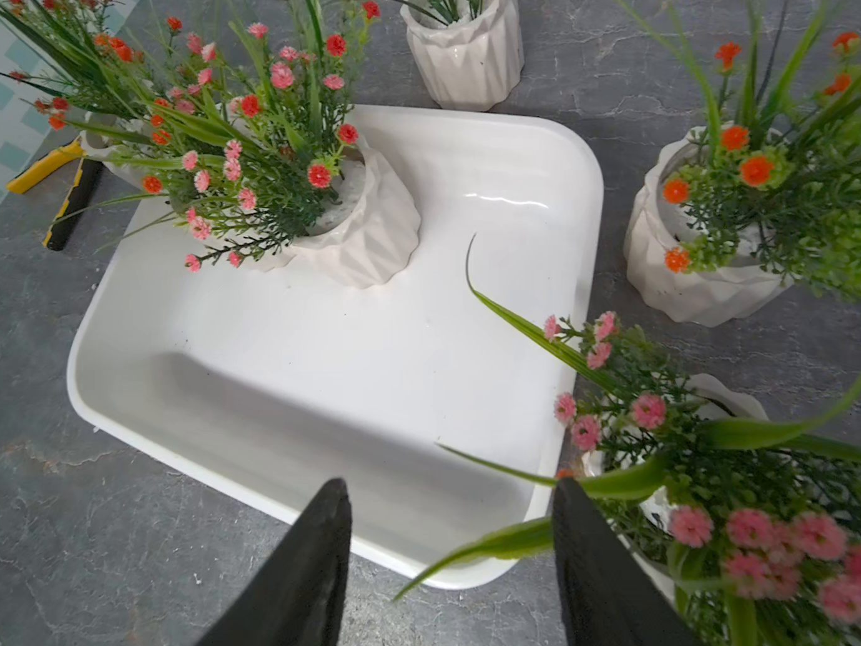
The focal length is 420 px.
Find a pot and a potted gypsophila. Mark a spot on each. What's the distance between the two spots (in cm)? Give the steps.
Pot: at (469, 57), depth ≈ 31.8 cm
Potted gypsophila: at (460, 15), depth ≈ 32.6 cm
Offset in the image plane ≈ 3.5 cm
Depth offset = 32.6 - 31.8 = 0.8 cm
Total distance = sqrt(offset in the image plane^2 + depth offset^2) = sqrt(3.5^2 + 0.8^2) = 3.6 cm
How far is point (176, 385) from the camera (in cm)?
34.9
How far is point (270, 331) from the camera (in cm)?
34.7
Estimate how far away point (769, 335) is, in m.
0.26
